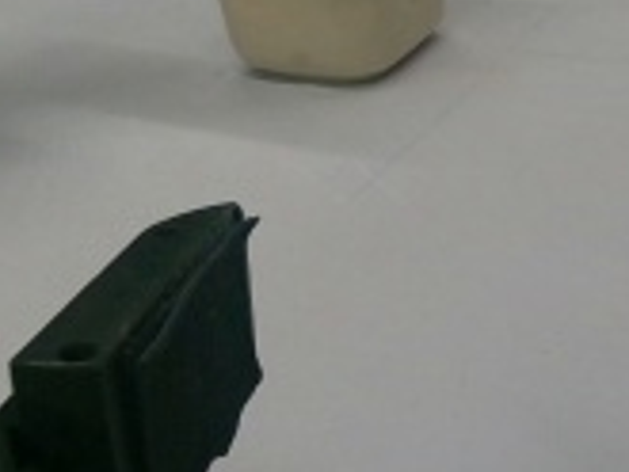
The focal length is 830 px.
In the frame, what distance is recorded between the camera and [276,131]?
0.329 m

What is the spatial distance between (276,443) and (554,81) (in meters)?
0.202

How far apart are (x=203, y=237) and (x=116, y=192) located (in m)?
0.225

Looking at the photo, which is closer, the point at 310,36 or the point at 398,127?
the point at 398,127

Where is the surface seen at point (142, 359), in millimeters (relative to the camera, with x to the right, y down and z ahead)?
(-14, 10, 73)

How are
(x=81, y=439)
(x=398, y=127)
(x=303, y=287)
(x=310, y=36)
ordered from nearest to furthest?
(x=81, y=439), (x=303, y=287), (x=398, y=127), (x=310, y=36)

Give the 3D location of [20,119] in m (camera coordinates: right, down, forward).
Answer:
(-0.123, -0.050, 0.383)

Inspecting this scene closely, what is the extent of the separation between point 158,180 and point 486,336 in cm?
15.0

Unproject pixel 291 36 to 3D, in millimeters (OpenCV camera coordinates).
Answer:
(-8, -83, 349)

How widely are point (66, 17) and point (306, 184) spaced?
273mm

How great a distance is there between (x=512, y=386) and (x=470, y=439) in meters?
0.019

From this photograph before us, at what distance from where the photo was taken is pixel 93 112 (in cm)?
37.6

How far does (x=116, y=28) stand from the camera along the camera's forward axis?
47.0 centimetres

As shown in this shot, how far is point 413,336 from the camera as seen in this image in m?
0.214

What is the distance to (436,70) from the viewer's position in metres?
0.354

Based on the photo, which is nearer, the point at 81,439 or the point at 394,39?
the point at 81,439

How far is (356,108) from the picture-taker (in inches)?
13.19

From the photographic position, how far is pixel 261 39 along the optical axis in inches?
14.16

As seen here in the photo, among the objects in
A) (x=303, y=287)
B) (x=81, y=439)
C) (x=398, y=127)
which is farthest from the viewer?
(x=398, y=127)

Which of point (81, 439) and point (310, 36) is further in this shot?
point (310, 36)

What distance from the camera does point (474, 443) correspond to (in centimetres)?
18.0

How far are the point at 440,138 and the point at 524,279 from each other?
93 mm

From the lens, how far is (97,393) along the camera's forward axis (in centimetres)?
6.9
